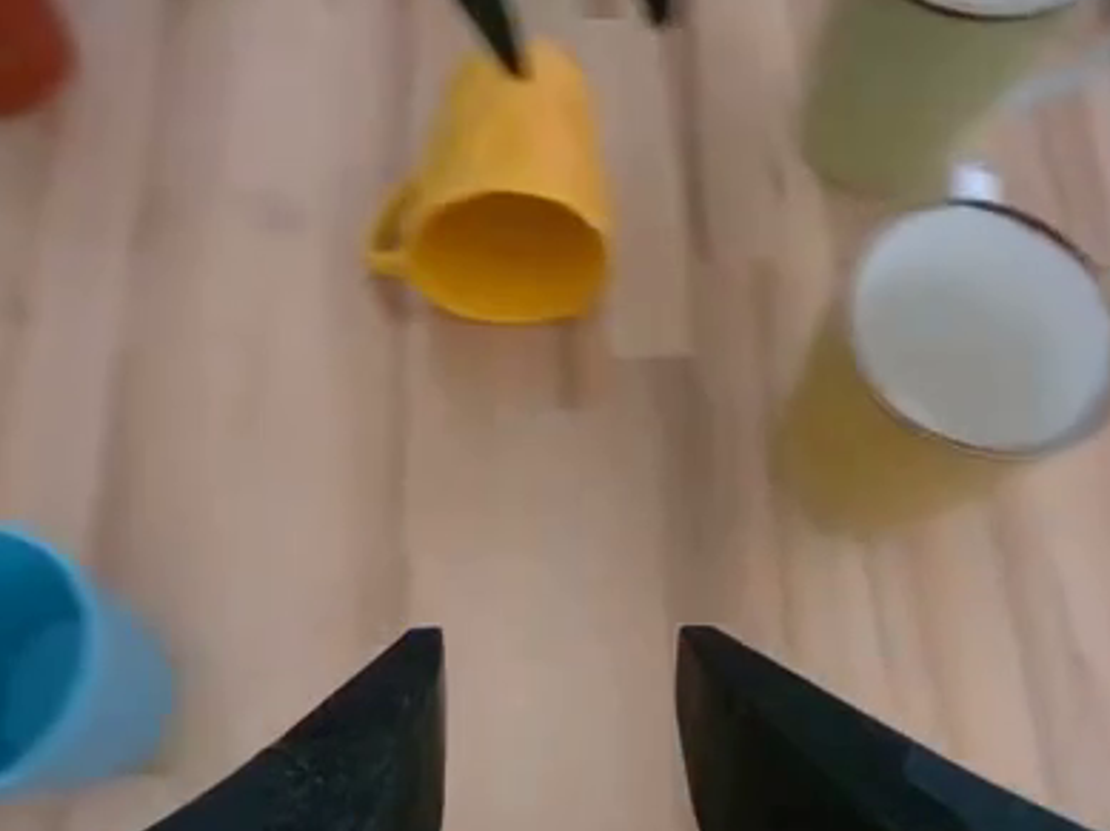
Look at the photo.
Relative to the handle located at x=1045, y=87, the yellow mug located at x=495, y=227 is on the left in the image.
The vertical direction in the picture that takes the yellow mug located at x=495, y=227 to the handle located at x=1045, y=87 is up.
